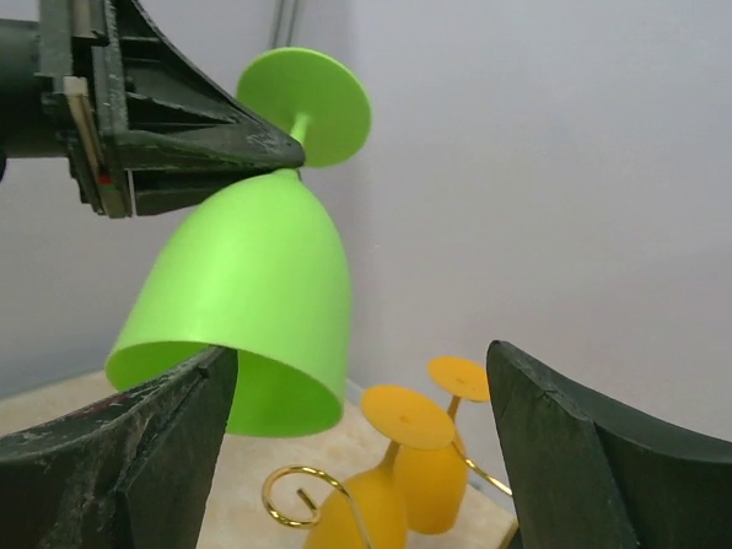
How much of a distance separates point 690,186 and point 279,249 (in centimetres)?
51.7

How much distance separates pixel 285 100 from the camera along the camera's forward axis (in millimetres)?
248

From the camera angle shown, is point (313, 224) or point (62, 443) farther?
point (313, 224)

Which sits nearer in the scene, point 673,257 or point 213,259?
point 213,259

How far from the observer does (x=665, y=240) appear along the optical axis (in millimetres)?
536

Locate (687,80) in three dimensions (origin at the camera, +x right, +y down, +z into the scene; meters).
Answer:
(0.339, -0.205, 0.500)

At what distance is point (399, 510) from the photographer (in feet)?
1.234

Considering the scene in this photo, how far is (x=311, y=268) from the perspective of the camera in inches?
7.24

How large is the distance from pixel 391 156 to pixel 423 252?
15.3 cm

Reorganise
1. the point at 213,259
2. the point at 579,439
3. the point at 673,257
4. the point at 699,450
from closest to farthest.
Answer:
the point at 699,450 < the point at 579,439 < the point at 213,259 < the point at 673,257

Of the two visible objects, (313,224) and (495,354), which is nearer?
(495,354)

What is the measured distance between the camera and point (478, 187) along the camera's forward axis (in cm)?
65.6

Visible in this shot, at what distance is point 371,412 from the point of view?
0.348 meters

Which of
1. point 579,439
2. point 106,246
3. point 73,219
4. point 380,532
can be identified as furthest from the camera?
point 106,246

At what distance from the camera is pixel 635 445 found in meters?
0.069

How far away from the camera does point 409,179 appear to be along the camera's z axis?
0.718 metres

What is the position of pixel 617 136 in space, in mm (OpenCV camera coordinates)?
(289, -158, 548)

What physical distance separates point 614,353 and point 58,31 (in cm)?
61.4

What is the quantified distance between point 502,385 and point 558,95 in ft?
1.785

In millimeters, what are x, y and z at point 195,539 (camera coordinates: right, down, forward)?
(-41, 64, 115)

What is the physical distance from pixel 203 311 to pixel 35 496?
9.5 cm

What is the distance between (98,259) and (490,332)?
584 millimetres

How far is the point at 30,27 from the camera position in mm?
200
